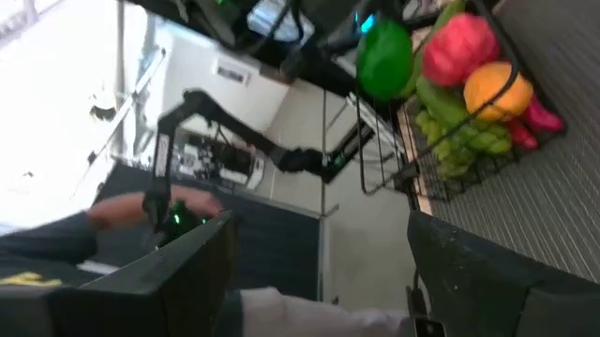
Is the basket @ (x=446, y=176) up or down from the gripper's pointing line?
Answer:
Down.
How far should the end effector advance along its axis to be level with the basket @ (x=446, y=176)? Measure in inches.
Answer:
Around 12.2 inches.
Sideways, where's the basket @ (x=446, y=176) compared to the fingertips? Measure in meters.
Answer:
Right by 0.203 meters.
